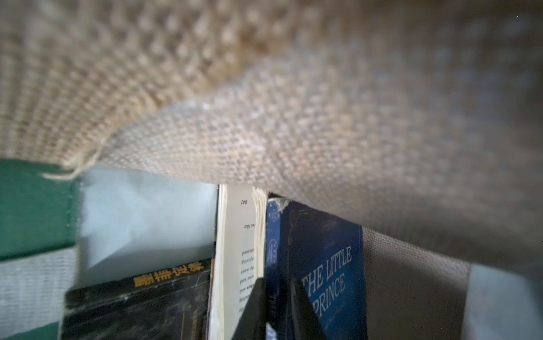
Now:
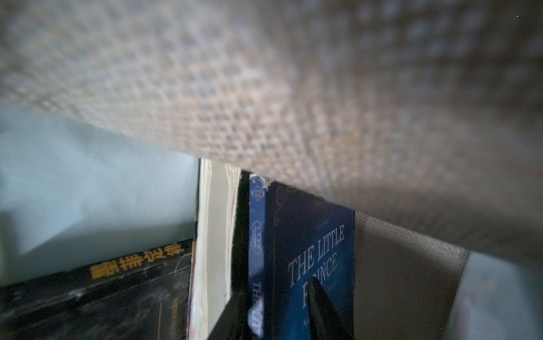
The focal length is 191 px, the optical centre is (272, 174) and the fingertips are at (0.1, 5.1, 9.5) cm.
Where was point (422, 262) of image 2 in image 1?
[432, 284]
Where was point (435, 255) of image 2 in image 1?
[444, 276]
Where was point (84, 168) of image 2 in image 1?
[136, 204]
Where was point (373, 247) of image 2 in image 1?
[382, 269]
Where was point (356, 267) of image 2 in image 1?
[367, 290]
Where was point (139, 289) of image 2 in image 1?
[168, 298]
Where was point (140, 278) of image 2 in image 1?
[169, 288]
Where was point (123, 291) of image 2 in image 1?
[156, 298]
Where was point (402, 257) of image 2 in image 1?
[411, 278]
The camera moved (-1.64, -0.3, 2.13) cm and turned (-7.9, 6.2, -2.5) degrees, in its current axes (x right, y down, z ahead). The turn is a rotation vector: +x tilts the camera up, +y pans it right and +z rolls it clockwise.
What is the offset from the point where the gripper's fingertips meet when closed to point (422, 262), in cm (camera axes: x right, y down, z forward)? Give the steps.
In image 1: (432, 284)
Lens distortion: small
With the camera's turn undone = (432, 284) rotated by (7.9, -6.2, 2.5) degrees = (387, 250)
Disparity in x = 387 − 422 = -35 px
Pixels from centre = 387 − 272 = 115 px
Depth = (focal length × move right − pixels from centre × move ahead) ÷ disparity = (191 × (-1.64) − 115 × 2.13) ÷ (-35) = (-313.24 − 244.95) ÷ (-35) = -558.19 ÷ (-35) = 15.9 cm
Right of the camera ≈ 12.5 cm
Down from the camera ≈ 6.9 cm
From the fingertips = (right, down, depth) − fingertips = (12.5, 6.9, 15.9) − (0.1, 5.1, 9.5) = (12.4, 1.8, 6.4) cm
Between the fingers? no
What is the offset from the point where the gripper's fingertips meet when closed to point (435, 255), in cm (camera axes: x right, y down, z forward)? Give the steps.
In image 1: (444, 276)
Lens distortion: small
With the camera's turn undone = (444, 276) rotated by (7.9, -6.2, 2.5) degrees = (398, 244)
Disparity in x = 398 − 435 = -37 px
Pixels from centre = 398 − 272 = 126 px
Depth = (focal length × move right − pixels from centre × move ahead) ÷ disparity = (191 × (-1.64) − 126 × 2.13) ÷ (-37) = (-313.24 − 268.38) ÷ (-37) = -581.62 ÷ (-37) = 15.7 cm
Right of the camera ≈ 13.5 cm
Down from the camera ≈ 6.3 cm
From the fingertips = (right, down, depth) − fingertips = (13.5, 6.3, 15.7) − (0.1, 5.1, 9.5) = (13.4, 1.2, 6.2) cm
Between the fingers? no
